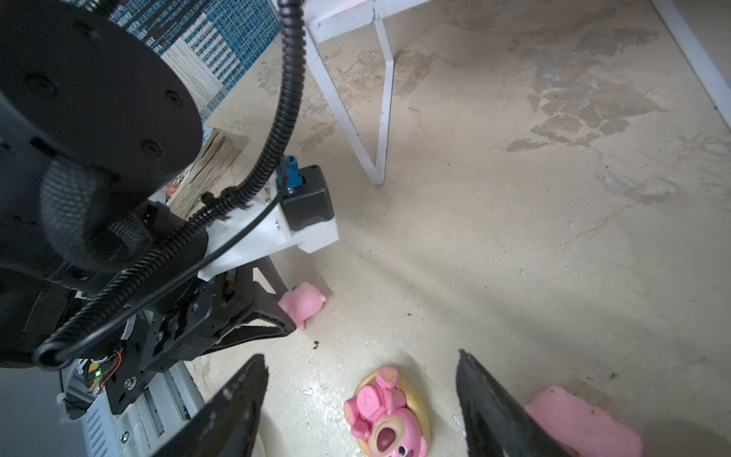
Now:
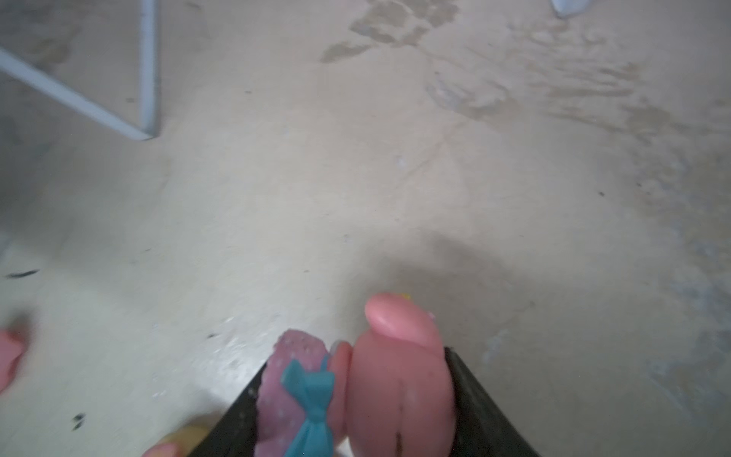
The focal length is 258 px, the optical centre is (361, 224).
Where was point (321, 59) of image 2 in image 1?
[506, 149]
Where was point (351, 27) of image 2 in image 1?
[531, 130]
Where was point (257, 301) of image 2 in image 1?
[446, 299]
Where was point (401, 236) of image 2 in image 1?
[569, 278]
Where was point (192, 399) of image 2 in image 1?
[392, 352]
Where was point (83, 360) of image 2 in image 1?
[322, 308]
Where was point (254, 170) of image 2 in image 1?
[449, 214]
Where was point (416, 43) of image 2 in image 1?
[588, 145]
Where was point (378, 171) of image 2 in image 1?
[550, 229]
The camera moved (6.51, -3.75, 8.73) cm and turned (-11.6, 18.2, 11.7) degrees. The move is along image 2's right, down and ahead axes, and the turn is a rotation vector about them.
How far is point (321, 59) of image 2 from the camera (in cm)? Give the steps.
Same point in image 1: (506, 149)
Lens distortion: small, but non-square pixels can throw off triangulation
Depth by eye: about 17.5 cm
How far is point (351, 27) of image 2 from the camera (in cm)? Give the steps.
Same point in image 1: (531, 130)
Lens distortion: small, but non-square pixels can throw off triangulation
Depth by eye: about 17.7 cm
